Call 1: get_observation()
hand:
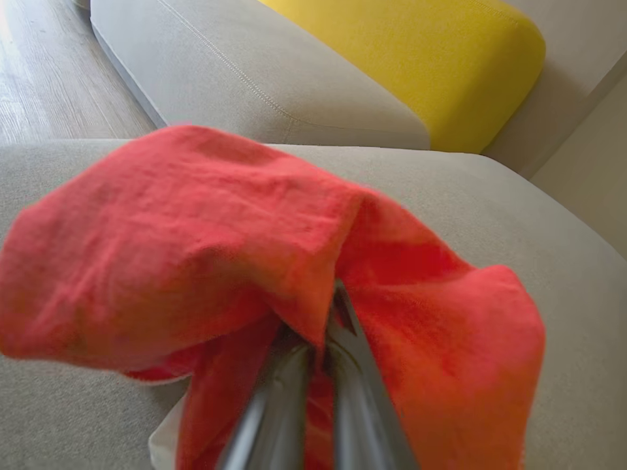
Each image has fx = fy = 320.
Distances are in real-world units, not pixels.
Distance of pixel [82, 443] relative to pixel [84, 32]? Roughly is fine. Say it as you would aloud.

One thousand six hundred forty-nine millimetres.

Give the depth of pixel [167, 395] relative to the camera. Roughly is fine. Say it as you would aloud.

One hundred forty-seven millimetres.

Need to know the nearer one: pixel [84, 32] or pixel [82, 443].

Pixel [82, 443].

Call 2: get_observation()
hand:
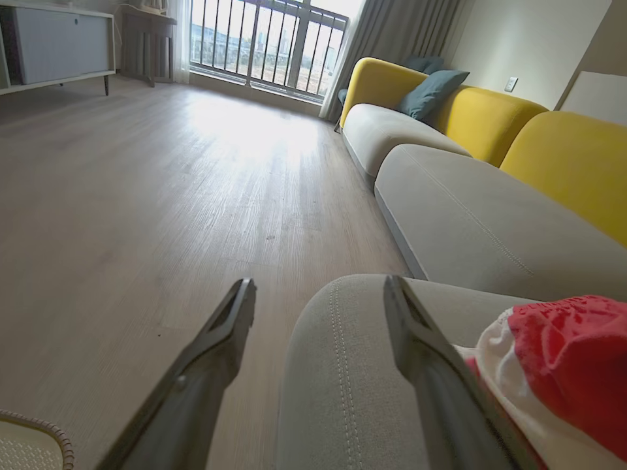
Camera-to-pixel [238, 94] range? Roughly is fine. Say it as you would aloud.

Three thousand four hundred eighteen millimetres.

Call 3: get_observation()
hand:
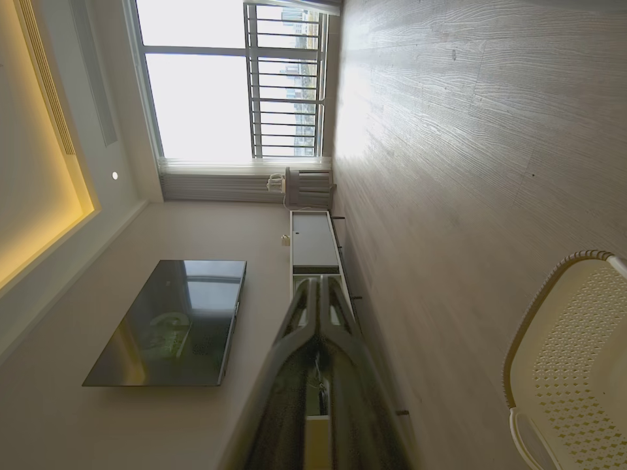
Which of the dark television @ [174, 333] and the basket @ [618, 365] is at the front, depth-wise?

The basket.

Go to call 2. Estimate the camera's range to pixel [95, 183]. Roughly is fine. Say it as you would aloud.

One thousand one hundred ninety-nine millimetres.

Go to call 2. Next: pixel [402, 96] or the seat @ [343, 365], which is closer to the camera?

The seat @ [343, 365].

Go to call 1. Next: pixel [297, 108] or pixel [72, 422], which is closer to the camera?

Pixel [72, 422].

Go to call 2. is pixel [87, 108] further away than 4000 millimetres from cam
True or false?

False.

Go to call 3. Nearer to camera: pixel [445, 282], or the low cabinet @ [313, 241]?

Pixel [445, 282].

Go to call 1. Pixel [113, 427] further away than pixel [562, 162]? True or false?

False.

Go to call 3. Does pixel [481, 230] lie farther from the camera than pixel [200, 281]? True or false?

False.

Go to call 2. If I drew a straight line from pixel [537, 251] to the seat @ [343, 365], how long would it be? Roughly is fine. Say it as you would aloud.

Five hundred eighty-three millimetres.

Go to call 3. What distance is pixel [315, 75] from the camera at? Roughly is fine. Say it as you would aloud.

Three thousand six hundred eighty-six millimetres.

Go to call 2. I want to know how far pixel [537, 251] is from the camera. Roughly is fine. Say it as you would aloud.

Six hundred ninety-two millimetres.

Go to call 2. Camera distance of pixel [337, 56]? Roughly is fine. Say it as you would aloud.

Three thousand four hundred fifty-five millimetres.

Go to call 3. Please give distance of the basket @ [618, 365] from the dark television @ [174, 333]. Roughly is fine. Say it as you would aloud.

Two thousand two hundred two millimetres.

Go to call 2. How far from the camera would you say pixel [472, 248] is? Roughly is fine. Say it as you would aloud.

Eight hundred two millimetres.

